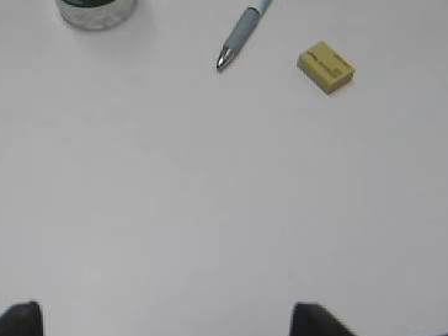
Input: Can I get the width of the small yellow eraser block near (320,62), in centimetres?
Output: 2.3 centimetres
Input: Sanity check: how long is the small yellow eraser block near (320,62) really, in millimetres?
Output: 33 millimetres
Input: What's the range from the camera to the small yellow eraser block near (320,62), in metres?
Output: 0.404 metres
